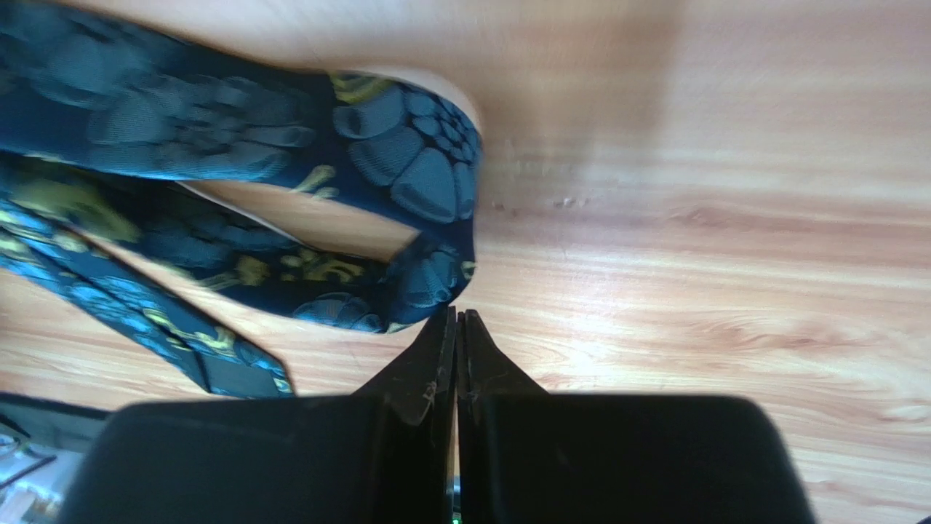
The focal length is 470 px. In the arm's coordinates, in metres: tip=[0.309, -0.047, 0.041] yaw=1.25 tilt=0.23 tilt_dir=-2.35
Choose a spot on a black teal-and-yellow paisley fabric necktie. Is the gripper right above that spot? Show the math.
Black teal-and-yellow paisley fabric necktie: pixel (137, 111)
Going straight down, the gripper lands at: (472, 258)
Offset right in the image ≈ -0.086 m
Offset up in the image ≈ 0.060 m
Image right, in the arm's axes = (cos(yaw), sin(yaw)) = (cos(1.25), sin(1.25)) = (0.315, 0.949)
Image up, in the arm's axes = (-sin(yaw), cos(yaw)) = (-0.949, 0.315)
Move = offset right × image right + offset up × image up = -0.086 × (0.315, 0.949) + 0.060 × (-0.949, 0.315) = (-0.084, -0.063) m
Goal = tip + move = (0.309, -0.047) + (-0.084, -0.063) = (0.225, -0.110) m
Distance to move = √((-0.084)² + (-0.063)²) = 0.105 m
Lined up (within 0.02 m)? 0.105 ≥ 0.02, so no
